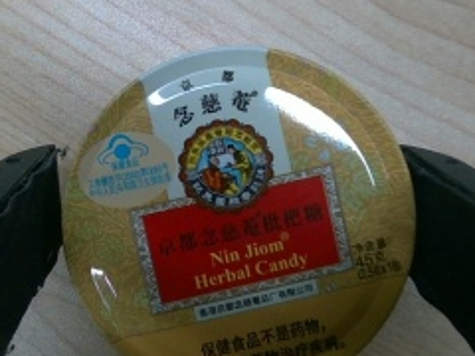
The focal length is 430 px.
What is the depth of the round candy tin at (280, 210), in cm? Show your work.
Actual span ~ 6.2 cm
Edge pixels: (64, 214), (412, 209)
Span in the image = sqrt((412 - 64)**2 + (214 - 209)**2) = 348 px
Depth = focal length * actual span / span in the image = 430 * 6.2 / 348 = 7.7 cm
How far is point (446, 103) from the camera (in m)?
0.108
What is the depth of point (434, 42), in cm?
10.8
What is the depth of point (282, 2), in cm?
10.8
